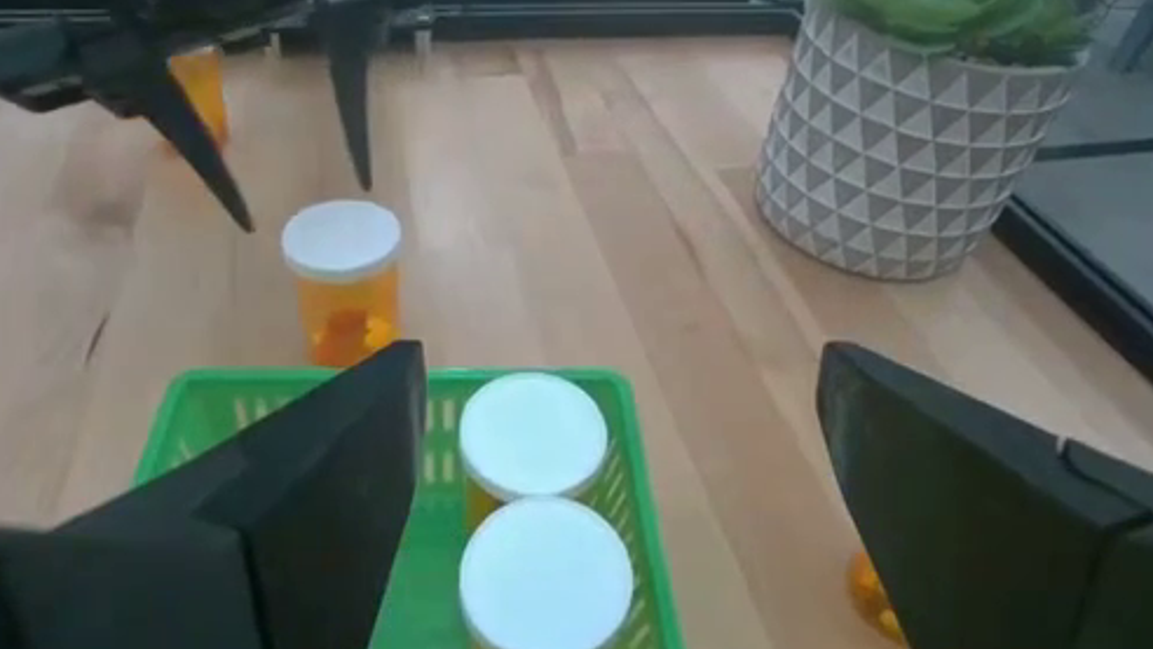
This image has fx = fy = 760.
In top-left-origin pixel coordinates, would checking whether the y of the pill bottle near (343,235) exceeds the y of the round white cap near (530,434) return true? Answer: no
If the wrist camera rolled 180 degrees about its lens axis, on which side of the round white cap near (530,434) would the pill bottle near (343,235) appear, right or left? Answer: right
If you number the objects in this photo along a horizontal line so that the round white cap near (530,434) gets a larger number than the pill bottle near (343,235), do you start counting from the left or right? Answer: left
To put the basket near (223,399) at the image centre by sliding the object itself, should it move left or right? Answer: right
